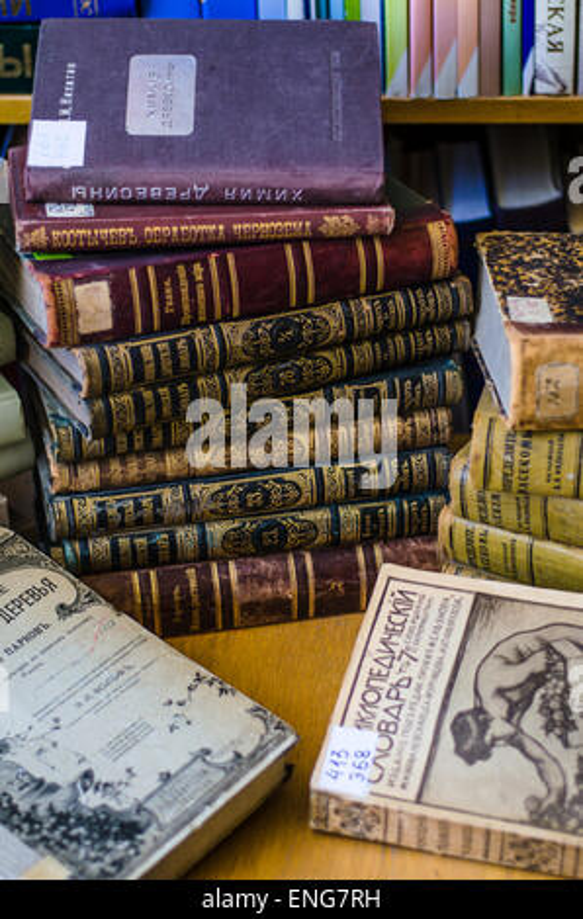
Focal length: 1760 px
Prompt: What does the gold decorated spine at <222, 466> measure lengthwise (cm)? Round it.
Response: Approximately 25 centimetres.

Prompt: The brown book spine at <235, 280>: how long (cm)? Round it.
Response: Approximately 24 centimetres.

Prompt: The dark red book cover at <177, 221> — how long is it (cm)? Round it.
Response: Approximately 22 centimetres.

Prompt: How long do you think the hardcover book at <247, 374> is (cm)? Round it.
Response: Approximately 25 centimetres.

